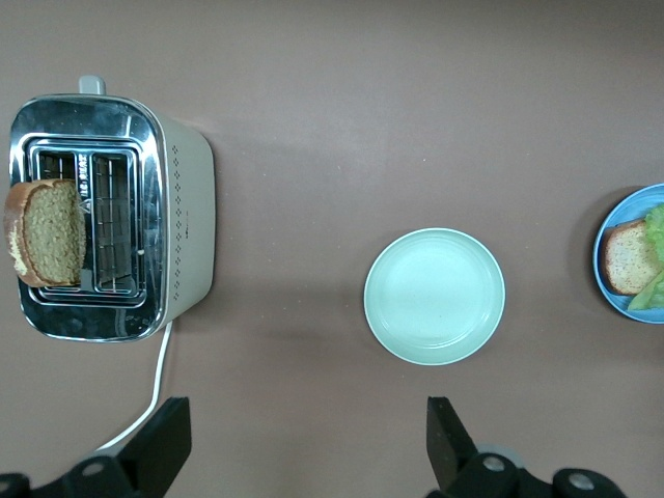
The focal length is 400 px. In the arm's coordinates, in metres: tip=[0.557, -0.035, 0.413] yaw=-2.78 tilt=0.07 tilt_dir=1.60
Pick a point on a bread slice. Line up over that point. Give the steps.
Bread slice: at (45, 225)
Going straight down, the gripper lands at: (334, 252)
Error right in the image ≈ -0.265 m
Error up in the image ≈ 0.062 m
Image right, in the arm's axes = (cos(yaw), sin(yaw)) = (cos(-2.78), sin(-2.78)) = (-0.935, -0.354)
Image up, in the arm's axes = (-sin(yaw), cos(yaw)) = (0.354, -0.935)
Move = error right × image right + error up × image up = -0.265 × (-0.935, -0.354) + 0.062 × (0.354, -0.935) = (0.270, 0.036) m
Goal = tip + move = (0.557, -0.035) + (0.270, 0.036) = (0.827, 0.001) m
Length of the move = √(0.270² + 0.036²) = 0.272 m
Lined up already (within 0.02 m)? 0.272 ≥ 0.02, so no
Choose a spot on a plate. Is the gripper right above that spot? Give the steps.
Plate: at (434, 289)
Going straight down, the gripper lands at: (334, 252)
Error right in the image ≈ 0.143 m
Error up in the image ≈ -0.056 m
Image right, in the arm's axes = (cos(yaw), sin(yaw)) = (cos(-2.78), sin(-2.78)) = (-0.935, -0.354)
Image up, in the arm's axes = (-sin(yaw), cos(yaw)) = (0.354, -0.935)
Move = error right × image right + error up × image up = 0.143 × (-0.935, -0.354) + (-0.056) × (0.354, -0.935) = (-0.154, 0.002) m
Goal = tip + move = (0.557, -0.035) + (-0.154, 0.002) = (0.403, -0.033) m
Length of the move = √((-0.154)² + 0.002²) = 0.154 m
Lined up (within 0.02 m)? 0.154 ≥ 0.02, so no
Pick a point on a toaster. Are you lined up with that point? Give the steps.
Toaster: at (141, 168)
Going straight down, the gripper lands at: (334, 252)
Error right in the image ≈ -0.182 m
Error up in the image ≈ 0.114 m
Image right, in the arm's axes = (cos(yaw), sin(yaw)) = (cos(-2.78), sin(-2.78)) = (-0.935, -0.354)
Image up, in the arm's axes = (-sin(yaw), cos(yaw)) = (0.354, -0.935)
Move = error right × image right + error up × image up = -0.182 × (-0.935, -0.354) + 0.114 × (0.354, -0.935) = (0.211, -0.042) m
Goal = tip + move = (0.557, -0.035) + (0.211, -0.042) = (0.768, -0.077) m
Length of the move = √(0.211² + (-0.042)²) = 0.215 m
Lined up (within 0.02 m)? 0.215 ≥ 0.02, so no
